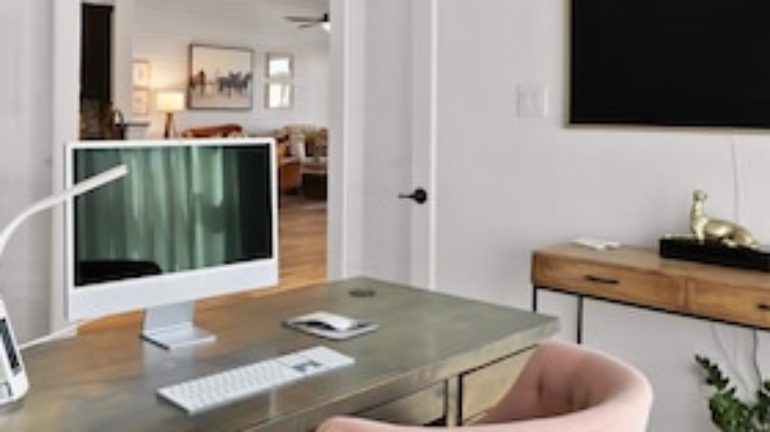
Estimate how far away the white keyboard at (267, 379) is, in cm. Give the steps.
Edges: (169, 403), (348, 355)
Real size ≈ 34.3 cm
Size in the image = √((348 − 169)² + (403 − 355)²) = 185 px
Focal length ≈ 870 px
Depth = focal length × real size / size in the image = 870 × 34.3 / 185 = 161.3 cm
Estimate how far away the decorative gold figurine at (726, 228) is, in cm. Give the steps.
Edges: (692, 192), (755, 246)
Real size ≈ 25.5 cm
Size in the image = √((755 − 692)² + (246 − 192)²) = 83 px
Depth = focal length × real size / size in the image = 870 × 25.5 / 83 = 267.3 cm
